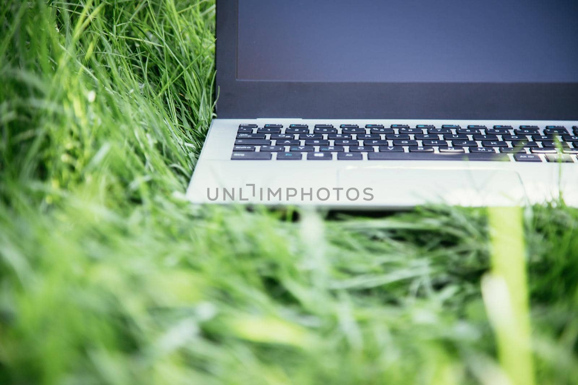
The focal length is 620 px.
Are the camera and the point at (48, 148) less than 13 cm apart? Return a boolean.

False

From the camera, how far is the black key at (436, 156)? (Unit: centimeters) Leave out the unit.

40.2

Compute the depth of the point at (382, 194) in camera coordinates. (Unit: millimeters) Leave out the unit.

359

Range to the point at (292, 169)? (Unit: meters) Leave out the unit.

0.387

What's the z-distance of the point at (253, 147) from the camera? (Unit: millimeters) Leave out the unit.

412

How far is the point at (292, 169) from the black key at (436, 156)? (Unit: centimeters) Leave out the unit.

9.5

